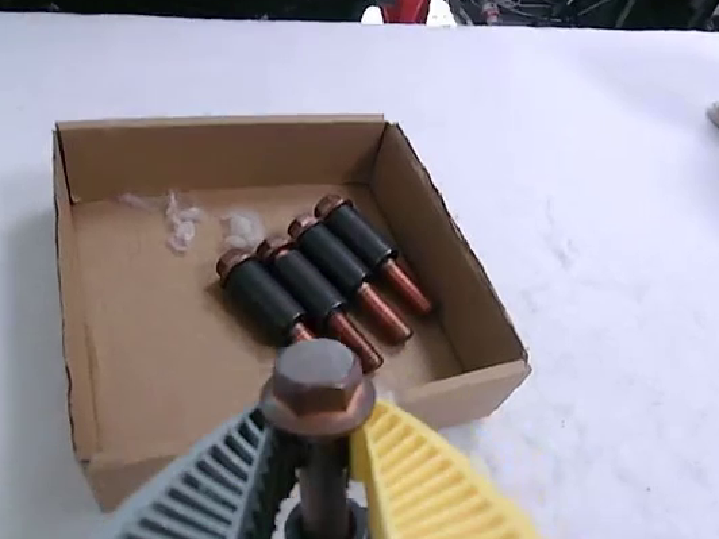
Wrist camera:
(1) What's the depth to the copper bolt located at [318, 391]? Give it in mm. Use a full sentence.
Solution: The copper bolt located at [318, 391] is at a depth of 112 mm.
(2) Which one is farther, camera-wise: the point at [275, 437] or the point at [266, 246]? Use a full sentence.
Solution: Comparing how far the point at [275, 437] and the point at [266, 246] are from the camera, the farther is the point at [266, 246].
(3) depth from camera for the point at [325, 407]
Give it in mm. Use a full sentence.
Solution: The point at [325, 407] appears at a camera distance of 113 mm.
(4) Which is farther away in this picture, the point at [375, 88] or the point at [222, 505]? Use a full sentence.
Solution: Between the point at [375, 88] and the point at [222, 505], the more distant from the lens is the point at [375, 88].
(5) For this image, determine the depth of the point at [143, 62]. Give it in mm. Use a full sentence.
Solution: The depth at the point at [143, 62] is 389 mm.
